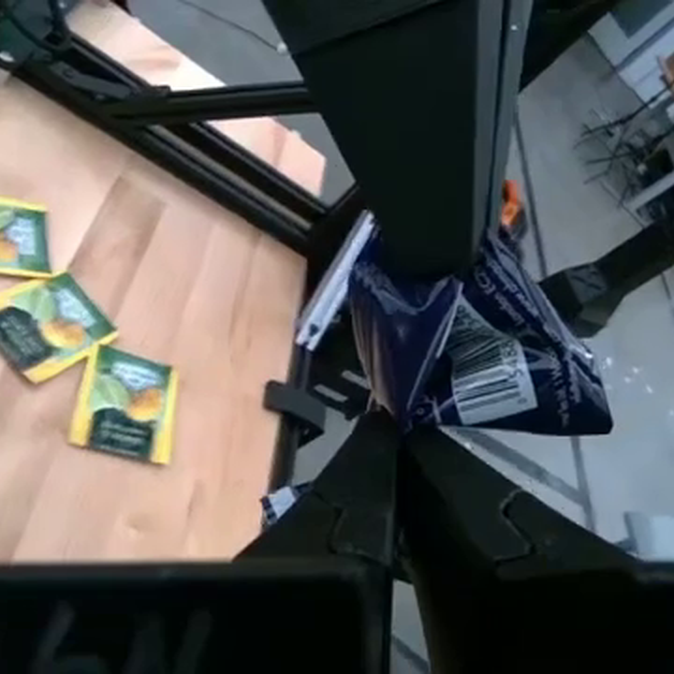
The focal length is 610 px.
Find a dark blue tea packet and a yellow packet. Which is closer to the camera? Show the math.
Dark blue tea packet: pixel (510, 373), depth ≈ 10.0 cm
Yellow packet: pixel (43, 324), depth ≈ 40.5 cm
Compare the depths: 10.0 < 40.5
Answer: dark blue tea packet
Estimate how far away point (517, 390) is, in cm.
10.1
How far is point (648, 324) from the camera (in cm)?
384.8
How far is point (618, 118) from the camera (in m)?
4.871
